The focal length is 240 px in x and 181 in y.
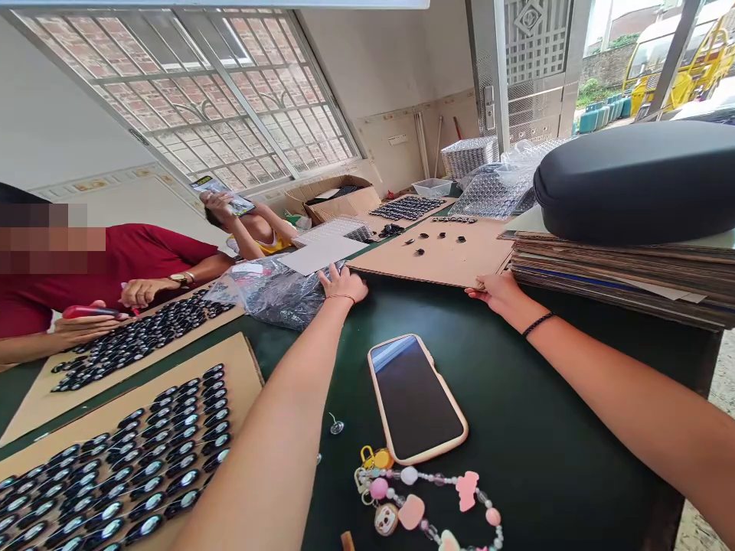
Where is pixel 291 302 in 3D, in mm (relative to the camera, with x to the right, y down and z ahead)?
(-135, 67, 478)

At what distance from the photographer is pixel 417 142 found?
2.417m

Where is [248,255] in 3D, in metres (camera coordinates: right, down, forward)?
(-0.354, -0.084, 0.818)

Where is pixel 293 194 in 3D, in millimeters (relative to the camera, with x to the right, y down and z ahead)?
(-574, -850, 2033)

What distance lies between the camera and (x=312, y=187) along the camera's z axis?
6.594ft

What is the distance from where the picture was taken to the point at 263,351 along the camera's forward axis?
0.467 m

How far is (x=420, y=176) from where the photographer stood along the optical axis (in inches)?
104.53

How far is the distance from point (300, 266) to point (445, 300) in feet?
1.137

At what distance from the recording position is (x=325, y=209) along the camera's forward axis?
5.741 ft

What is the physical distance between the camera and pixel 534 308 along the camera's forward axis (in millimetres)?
258

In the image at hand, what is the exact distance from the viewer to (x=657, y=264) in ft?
0.662

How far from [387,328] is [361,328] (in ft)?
0.165

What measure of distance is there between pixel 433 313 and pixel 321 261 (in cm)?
30.5

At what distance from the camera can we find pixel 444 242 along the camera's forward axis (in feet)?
1.764

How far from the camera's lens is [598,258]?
24.9 centimetres

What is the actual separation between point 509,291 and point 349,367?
28.2cm
